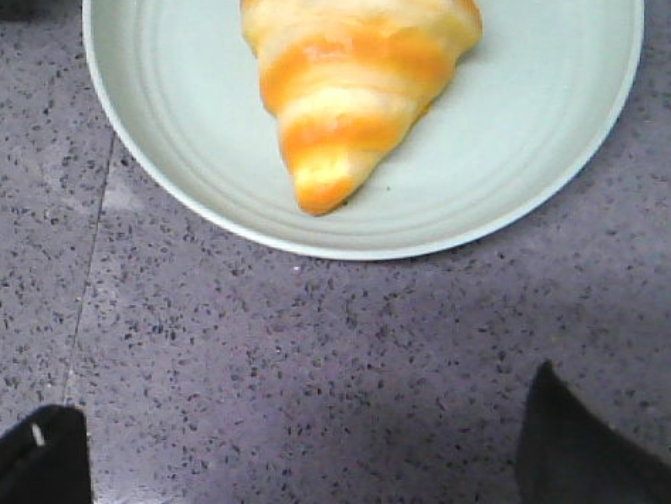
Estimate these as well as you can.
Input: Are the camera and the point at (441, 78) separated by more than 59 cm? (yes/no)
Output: no
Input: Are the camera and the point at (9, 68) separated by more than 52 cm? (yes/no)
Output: no
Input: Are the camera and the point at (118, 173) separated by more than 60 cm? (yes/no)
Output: no
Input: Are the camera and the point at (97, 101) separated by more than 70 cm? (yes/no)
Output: no
